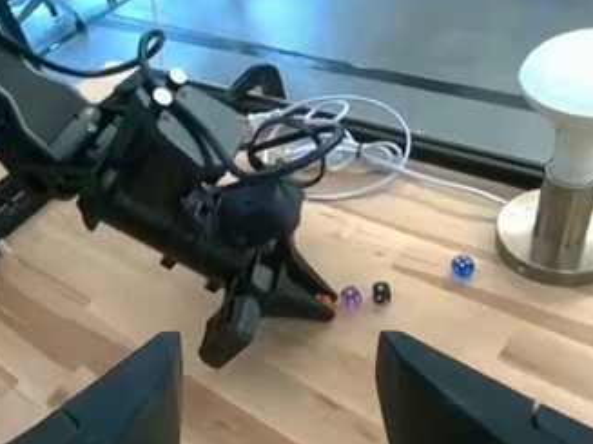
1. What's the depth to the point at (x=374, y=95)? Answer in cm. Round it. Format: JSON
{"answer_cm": 225}
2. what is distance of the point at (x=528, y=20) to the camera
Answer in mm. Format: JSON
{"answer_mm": 2433}
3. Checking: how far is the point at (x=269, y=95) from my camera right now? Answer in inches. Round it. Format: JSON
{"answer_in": 30}
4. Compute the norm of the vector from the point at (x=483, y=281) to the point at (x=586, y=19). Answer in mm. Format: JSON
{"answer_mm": 2234}
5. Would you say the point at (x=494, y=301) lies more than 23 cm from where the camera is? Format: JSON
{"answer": true}
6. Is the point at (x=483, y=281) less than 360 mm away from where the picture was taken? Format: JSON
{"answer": false}
